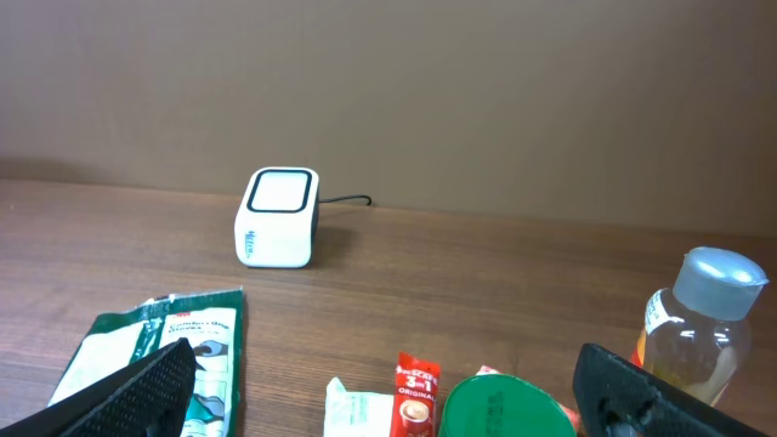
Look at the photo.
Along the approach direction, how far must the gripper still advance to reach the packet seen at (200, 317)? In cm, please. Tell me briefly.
21.4 cm in the pointing direction.
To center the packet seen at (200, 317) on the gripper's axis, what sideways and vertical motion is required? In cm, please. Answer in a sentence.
Move the gripper 16.9 cm to the left and 16.0 cm down.
